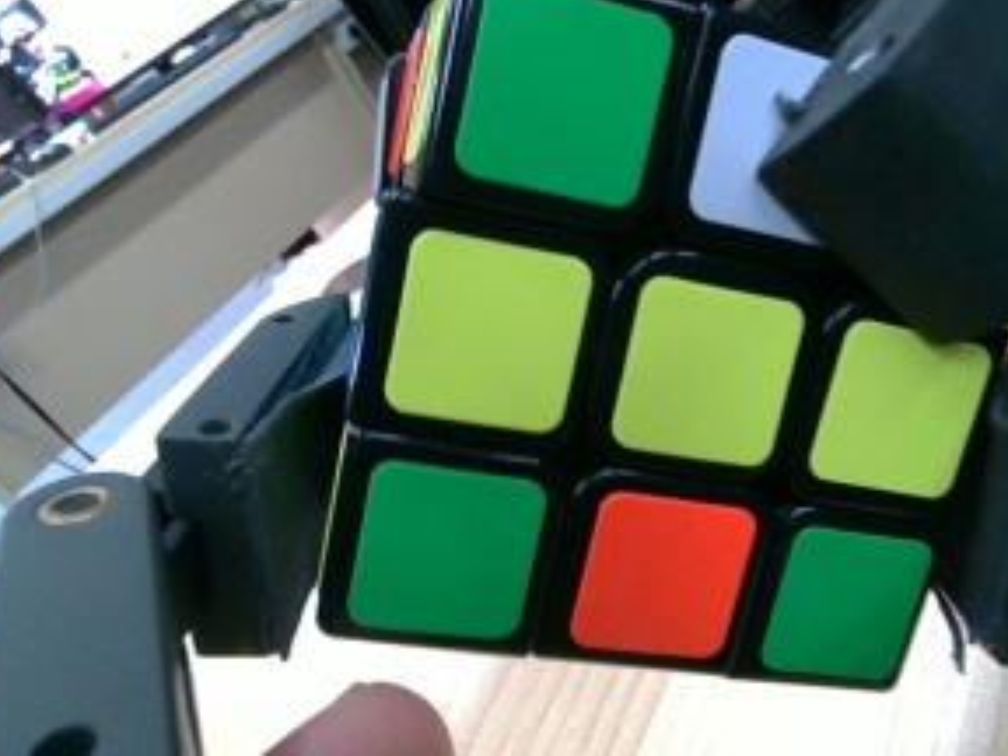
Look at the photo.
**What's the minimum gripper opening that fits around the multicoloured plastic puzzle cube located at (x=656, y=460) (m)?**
Approximately 0.061 m

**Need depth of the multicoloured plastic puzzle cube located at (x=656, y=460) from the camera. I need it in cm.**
Approximately 7.4 cm

